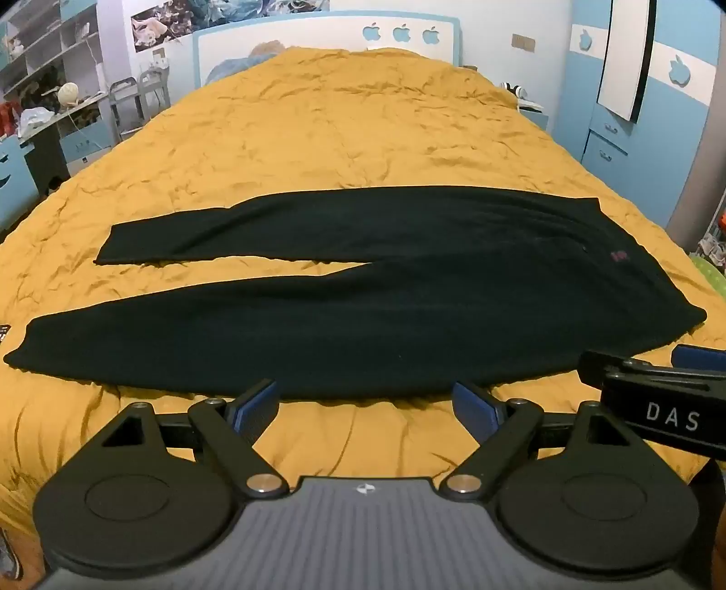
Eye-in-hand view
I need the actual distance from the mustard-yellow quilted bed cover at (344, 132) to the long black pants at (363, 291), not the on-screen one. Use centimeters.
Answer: about 59.7 centimetres
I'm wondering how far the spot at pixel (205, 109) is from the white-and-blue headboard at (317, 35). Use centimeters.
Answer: about 98.3 centimetres
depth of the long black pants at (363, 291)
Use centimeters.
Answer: about 40.4 centimetres
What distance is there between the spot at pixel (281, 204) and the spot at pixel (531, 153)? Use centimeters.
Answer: about 69.8 centimetres
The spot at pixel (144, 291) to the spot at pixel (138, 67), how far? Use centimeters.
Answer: about 203.3 centimetres
